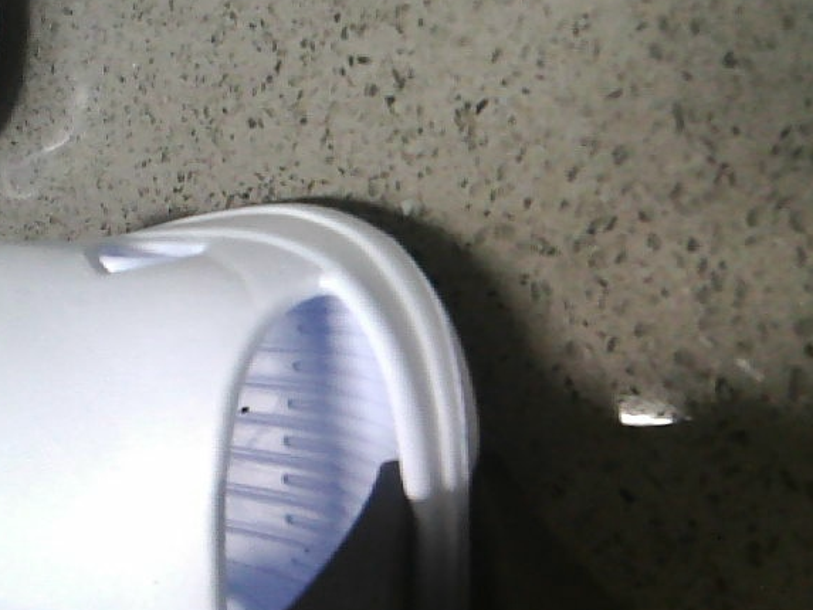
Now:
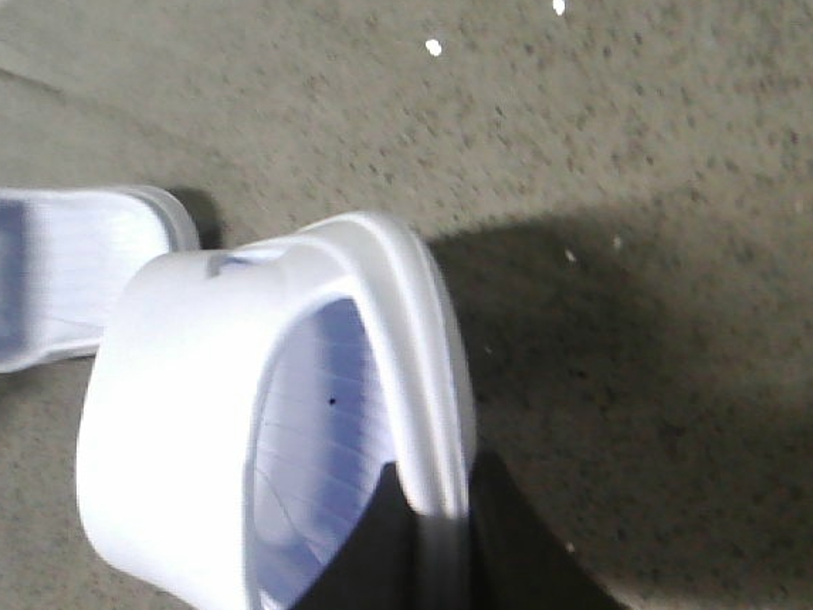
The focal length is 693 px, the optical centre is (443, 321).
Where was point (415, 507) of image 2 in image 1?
moved
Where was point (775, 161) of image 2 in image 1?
out of view
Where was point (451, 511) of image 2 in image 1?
moved
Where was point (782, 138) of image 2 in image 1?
out of view
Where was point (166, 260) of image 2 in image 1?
moved
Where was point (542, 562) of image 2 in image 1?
on the gripper
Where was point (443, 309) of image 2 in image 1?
moved
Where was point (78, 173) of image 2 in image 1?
out of view
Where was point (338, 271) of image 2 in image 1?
moved
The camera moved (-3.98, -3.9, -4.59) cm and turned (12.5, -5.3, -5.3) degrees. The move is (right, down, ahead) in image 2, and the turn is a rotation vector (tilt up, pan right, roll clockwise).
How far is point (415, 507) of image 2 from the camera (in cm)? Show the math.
Match in image 1: it moved, so can't triangulate
Estimated depth: about 9.5 cm
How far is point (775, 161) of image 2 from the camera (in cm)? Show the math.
Match in image 1: out of view, so can't triangulate
Estimated depth: about 18.3 cm
